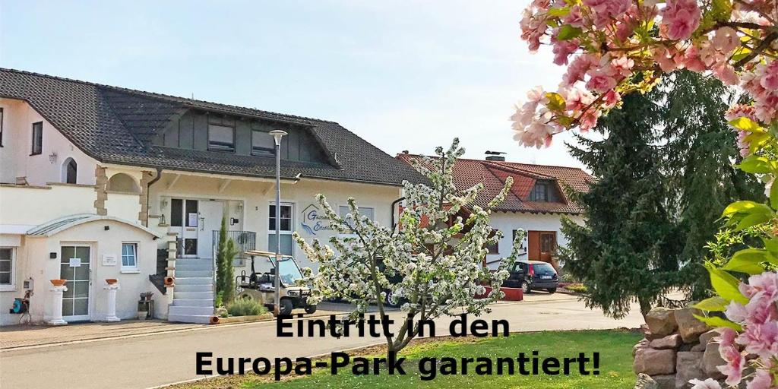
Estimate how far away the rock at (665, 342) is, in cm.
924.2
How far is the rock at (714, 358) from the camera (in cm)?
816.4
